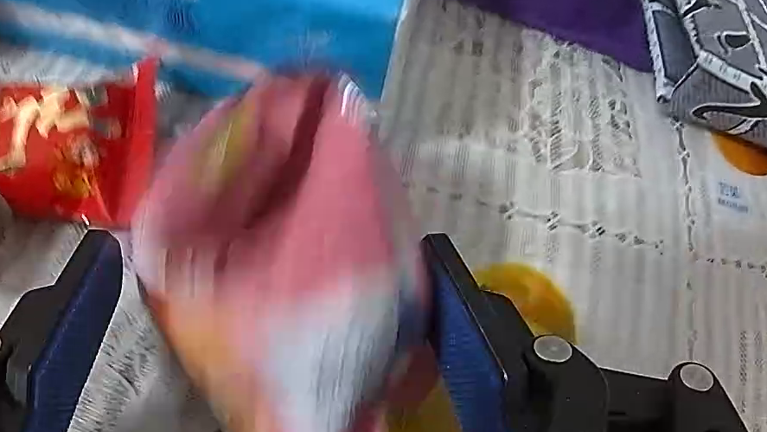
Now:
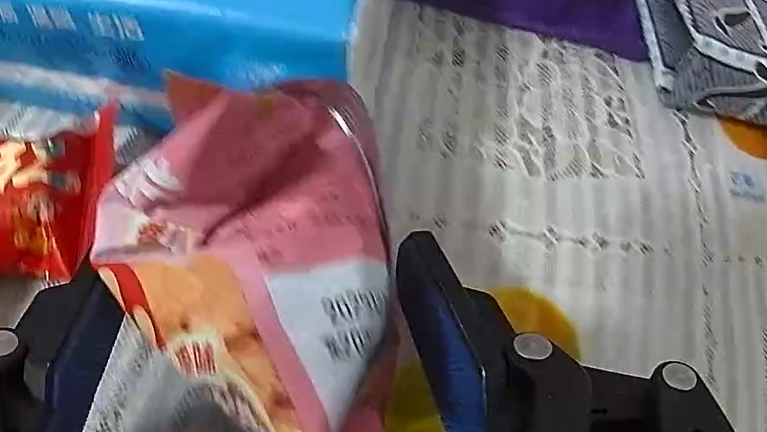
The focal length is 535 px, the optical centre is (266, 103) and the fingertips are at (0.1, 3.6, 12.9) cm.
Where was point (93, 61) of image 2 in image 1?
[142, 16]
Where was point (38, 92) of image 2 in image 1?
[76, 42]
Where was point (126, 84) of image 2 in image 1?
[172, 41]
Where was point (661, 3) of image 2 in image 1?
[667, 19]
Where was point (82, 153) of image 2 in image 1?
[123, 103]
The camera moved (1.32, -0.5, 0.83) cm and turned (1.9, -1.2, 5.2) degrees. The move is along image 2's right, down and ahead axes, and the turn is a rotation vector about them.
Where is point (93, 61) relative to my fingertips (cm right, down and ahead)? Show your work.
Same point in image 1: (142, 16)
Lens distortion: small
Without the rotation = (142, 16) rotated by (-1.9, 1.2, -5.2) degrees = (148, 45)
Disparity in x = 148 − 93 = 55 px
Pixels from centre = 148 − 266 = -118 px
Depth = (focal length × move right − pixels from centre × move ahead) ÷ disparity = (535 × 1.32 − (-118) × 0.83) ÷ 55 = (706.2 − (-97.94)) ÷ 55 = 804.14 ÷ 55 = 14.6 cm
Right of the camera ≈ -4.9 cm
Down from the camera ≈ -1.2 cm
Offset = (right, down, depth) − fingertips = (-4.9, -1.2, 14.6) − (0.1, 3.6, 12.9) = (-5.0, -4.8, 1.7) cm
If I closed now, would that point be between the fingertips? no
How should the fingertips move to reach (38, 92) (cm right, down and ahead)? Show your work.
Same point in image 1: (76, 42)
Lens distortion: too large to triangulate
Estimated depth ≈ 16.3 cm
Right of the camera ≈ -7.4 cm
Down from the camera ≈ -0.4 cm
Offset = (right, down, depth) − fingertips = (-7.4, -0.4, 16.3) − (0.1, 3.6, 12.9) = (-7.5, -4.0, 3.4) cm
If I closed now, would that point be between the fingertips? no
